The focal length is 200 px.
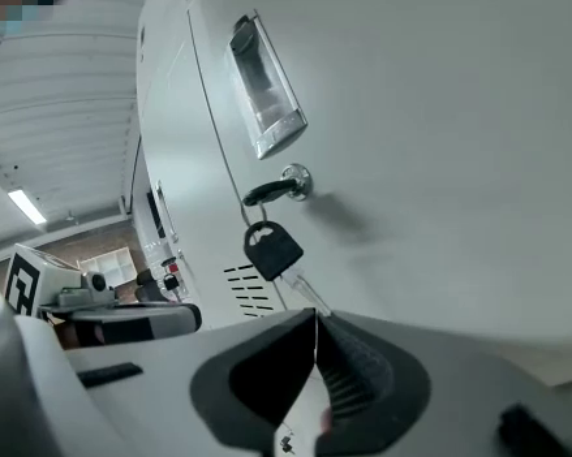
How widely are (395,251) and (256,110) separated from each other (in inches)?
4.36

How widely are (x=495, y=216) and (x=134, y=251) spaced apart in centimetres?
477.3

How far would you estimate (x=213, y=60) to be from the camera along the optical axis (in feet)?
0.459

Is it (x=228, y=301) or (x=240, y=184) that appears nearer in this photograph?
(x=240, y=184)

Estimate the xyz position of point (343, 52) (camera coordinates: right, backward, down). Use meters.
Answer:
(0.024, -0.067, -0.080)

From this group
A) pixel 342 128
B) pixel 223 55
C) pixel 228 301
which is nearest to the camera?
pixel 342 128

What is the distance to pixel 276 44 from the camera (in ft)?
0.285

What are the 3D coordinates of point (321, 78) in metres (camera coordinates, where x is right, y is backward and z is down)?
(0.015, -0.078, -0.072)

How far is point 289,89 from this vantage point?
0.089 metres

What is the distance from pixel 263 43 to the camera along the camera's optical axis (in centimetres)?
9.1

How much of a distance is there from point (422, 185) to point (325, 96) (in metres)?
0.060

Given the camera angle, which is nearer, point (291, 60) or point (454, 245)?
point (454, 245)

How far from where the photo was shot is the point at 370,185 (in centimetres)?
7.9

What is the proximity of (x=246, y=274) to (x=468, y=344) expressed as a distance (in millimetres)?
179

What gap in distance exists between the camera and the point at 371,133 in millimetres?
72

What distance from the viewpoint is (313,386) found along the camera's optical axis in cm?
18.6

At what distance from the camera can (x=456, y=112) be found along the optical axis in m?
0.048

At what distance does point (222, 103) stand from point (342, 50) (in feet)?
0.373

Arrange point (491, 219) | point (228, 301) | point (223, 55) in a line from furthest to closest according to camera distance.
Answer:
point (228, 301)
point (223, 55)
point (491, 219)

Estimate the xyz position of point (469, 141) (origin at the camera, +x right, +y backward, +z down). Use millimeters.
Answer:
(66, -49, -31)

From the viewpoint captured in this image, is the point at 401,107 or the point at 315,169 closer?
the point at 401,107

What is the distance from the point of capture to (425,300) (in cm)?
7.7

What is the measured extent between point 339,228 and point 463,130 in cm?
6.9
